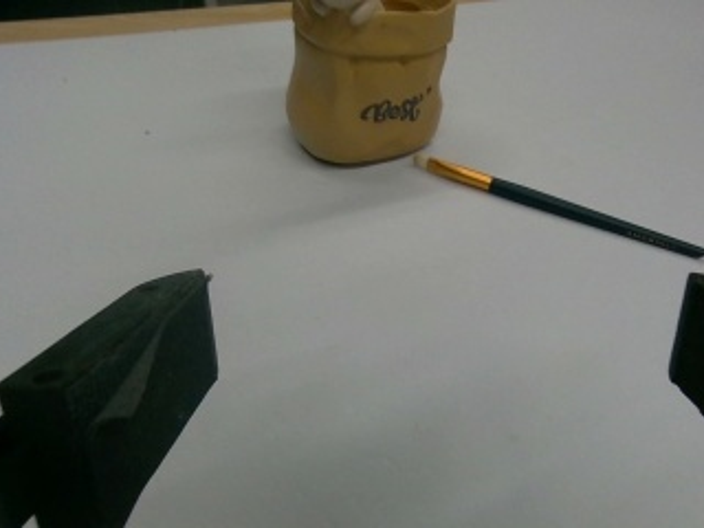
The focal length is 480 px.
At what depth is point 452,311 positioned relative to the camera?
0.618ft

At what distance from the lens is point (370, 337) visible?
17.8cm

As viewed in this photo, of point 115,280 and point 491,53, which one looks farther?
point 491,53

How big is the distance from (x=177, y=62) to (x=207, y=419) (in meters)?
0.26

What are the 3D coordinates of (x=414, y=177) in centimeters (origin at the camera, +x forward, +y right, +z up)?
(25.0, 3.4, 4.6)

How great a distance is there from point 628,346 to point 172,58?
0.32 m

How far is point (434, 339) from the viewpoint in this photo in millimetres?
179

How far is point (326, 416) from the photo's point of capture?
156 mm

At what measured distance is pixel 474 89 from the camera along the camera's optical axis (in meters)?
0.32

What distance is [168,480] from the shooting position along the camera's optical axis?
14.2 cm

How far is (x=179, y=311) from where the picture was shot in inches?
3.12

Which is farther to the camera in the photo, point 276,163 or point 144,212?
point 276,163

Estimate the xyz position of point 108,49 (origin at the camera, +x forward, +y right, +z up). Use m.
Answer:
(0.337, -0.162, 0.145)

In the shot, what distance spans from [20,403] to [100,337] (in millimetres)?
13

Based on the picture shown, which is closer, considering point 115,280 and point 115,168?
point 115,280

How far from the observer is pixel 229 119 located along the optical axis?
281 mm

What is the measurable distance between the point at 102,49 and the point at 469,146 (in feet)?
0.84
